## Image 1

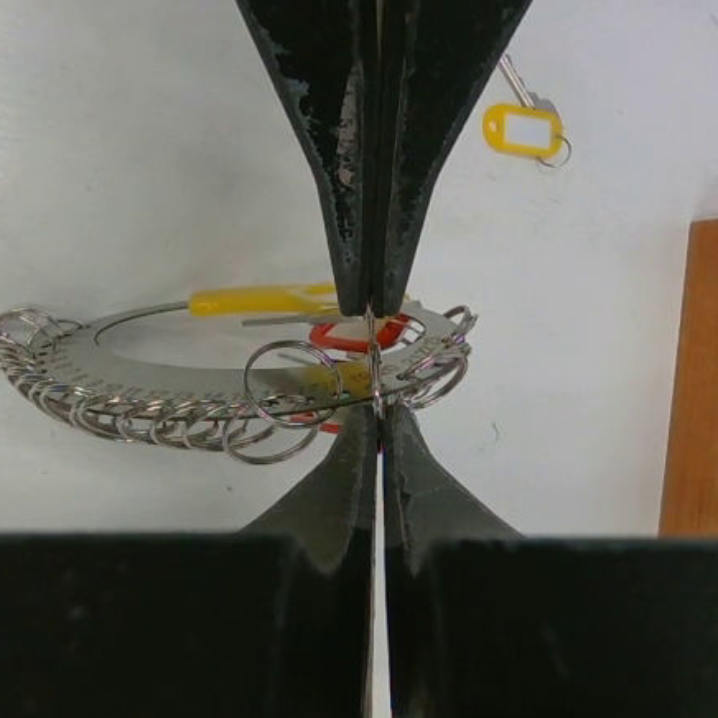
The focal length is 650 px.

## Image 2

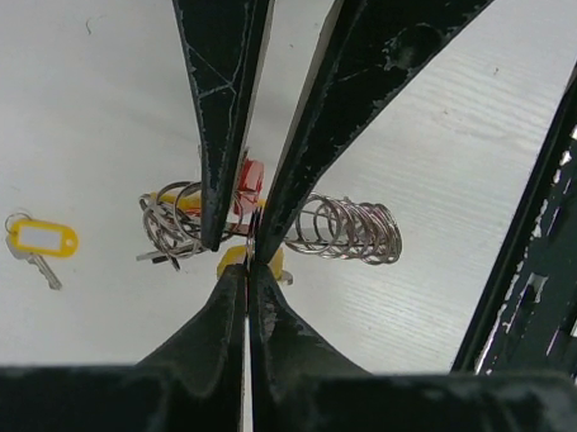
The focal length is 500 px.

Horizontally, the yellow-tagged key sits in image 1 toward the right.
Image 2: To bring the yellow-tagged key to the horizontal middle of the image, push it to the right.
